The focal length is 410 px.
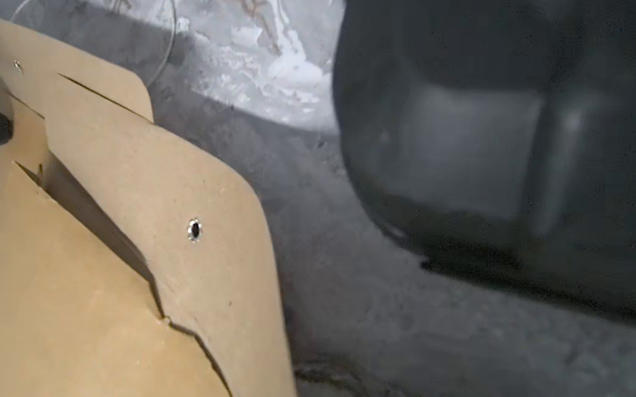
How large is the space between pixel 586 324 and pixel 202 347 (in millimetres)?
112

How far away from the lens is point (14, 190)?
20.2 centimetres

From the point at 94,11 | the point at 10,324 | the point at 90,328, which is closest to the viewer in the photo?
the point at 90,328

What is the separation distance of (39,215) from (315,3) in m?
0.161

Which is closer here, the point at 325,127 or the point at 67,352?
the point at 325,127

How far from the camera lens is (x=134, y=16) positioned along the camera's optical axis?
7.59 inches

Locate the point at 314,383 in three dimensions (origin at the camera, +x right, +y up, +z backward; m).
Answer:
(-0.002, -0.055, -0.129)

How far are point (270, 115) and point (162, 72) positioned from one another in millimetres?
63

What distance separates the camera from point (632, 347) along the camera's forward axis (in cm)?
10.4

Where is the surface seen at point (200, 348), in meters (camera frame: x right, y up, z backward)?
(-0.043, -0.050, -0.140)

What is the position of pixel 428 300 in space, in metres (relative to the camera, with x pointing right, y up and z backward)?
(0.030, -0.027, -0.121)

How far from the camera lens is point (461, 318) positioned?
0.386 ft

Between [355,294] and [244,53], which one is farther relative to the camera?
[244,53]

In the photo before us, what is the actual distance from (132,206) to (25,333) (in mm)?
88

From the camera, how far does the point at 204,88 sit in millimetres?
168

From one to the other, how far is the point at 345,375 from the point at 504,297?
49 millimetres

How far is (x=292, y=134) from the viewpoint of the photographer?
14.8cm

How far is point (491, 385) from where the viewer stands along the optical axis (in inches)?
4.43

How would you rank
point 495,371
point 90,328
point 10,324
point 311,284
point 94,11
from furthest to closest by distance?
point 94,11 > point 10,324 > point 90,328 > point 311,284 > point 495,371

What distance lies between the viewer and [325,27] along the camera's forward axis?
0.492 feet

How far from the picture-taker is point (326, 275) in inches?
5.28

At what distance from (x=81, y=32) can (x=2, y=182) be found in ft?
0.300

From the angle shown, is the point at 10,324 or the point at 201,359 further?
the point at 10,324
